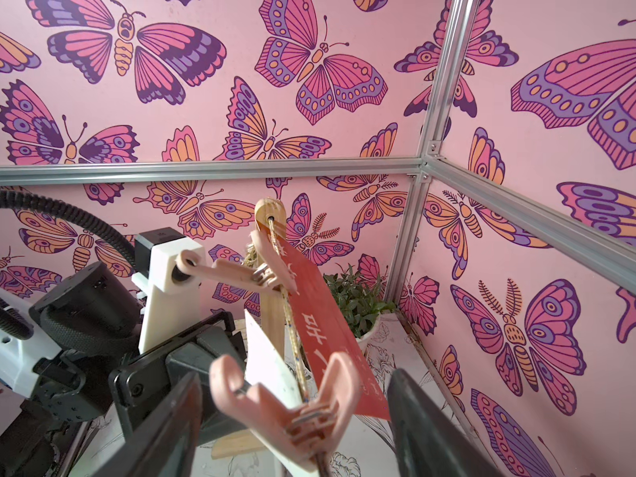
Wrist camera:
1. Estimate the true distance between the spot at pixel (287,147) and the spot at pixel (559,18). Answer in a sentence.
The spot at pixel (559,18) lies at a distance from the spot at pixel (287,147) of about 0.435 metres.
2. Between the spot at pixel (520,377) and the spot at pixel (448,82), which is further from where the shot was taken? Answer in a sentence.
Between the spot at pixel (520,377) and the spot at pixel (448,82), the one that lies farther from the camera is the spot at pixel (448,82).
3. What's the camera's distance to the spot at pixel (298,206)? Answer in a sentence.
The spot at pixel (298,206) appears at a camera distance of 0.635 metres.
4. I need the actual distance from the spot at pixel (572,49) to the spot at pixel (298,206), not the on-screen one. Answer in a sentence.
The distance separating the spot at pixel (572,49) and the spot at pixel (298,206) is roughly 0.483 metres.
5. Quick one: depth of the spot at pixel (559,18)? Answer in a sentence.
The spot at pixel (559,18) is at a depth of 0.379 metres.
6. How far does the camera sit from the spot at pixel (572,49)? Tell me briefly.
The depth of the spot at pixel (572,49) is 0.369 metres.
